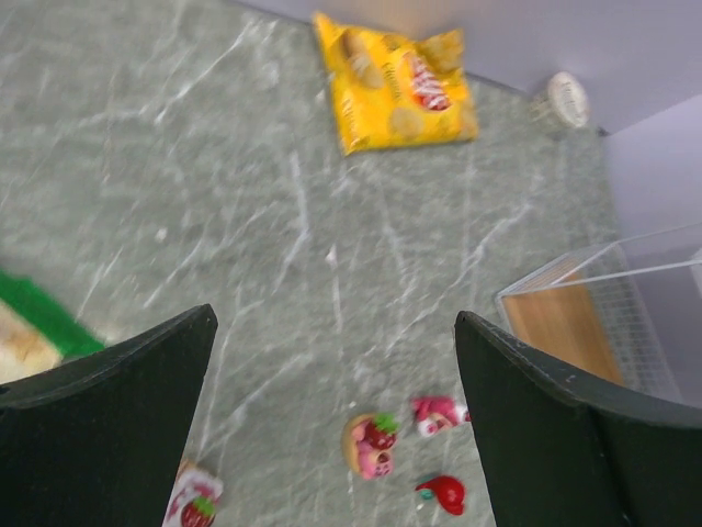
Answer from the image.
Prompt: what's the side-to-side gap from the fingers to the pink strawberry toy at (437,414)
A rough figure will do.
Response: Right by 10 cm

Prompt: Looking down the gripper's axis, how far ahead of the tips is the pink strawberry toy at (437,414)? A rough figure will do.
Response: 9 cm

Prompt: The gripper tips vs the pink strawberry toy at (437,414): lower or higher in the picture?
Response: Higher

